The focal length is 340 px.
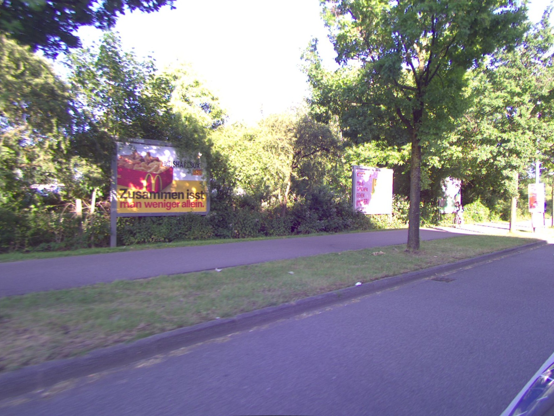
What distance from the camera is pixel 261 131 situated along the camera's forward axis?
15.1 metres

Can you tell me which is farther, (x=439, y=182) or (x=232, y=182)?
(x=439, y=182)

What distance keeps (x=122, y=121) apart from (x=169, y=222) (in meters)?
3.99

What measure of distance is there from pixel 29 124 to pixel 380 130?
10538mm

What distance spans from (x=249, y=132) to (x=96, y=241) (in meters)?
7.75

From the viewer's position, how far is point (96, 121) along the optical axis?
10819 mm

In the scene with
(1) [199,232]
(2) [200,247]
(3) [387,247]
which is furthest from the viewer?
(1) [199,232]

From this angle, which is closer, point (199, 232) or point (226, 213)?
point (199, 232)

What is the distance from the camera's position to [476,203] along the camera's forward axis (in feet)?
96.8

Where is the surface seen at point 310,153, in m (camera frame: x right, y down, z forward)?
(1.59, -2.51, 16.28)

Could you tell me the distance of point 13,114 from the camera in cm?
901

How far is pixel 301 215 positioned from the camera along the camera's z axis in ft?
58.9

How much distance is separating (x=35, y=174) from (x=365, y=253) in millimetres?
10352

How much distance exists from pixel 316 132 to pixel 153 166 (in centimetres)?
673

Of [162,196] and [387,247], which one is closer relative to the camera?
[387,247]

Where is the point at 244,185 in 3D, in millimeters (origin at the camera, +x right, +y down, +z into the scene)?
(-1379, -900, 14648)

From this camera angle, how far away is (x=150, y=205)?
1325cm

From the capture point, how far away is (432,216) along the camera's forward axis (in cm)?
2428

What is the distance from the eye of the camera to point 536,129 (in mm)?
15150

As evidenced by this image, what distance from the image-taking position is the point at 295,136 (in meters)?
15.1

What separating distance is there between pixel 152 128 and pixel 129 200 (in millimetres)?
4002

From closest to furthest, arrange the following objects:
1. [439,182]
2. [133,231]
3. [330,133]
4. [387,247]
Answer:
1. [387,247]
2. [133,231]
3. [330,133]
4. [439,182]

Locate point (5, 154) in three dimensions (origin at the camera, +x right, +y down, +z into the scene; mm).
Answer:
(-8316, -1580, 10447)
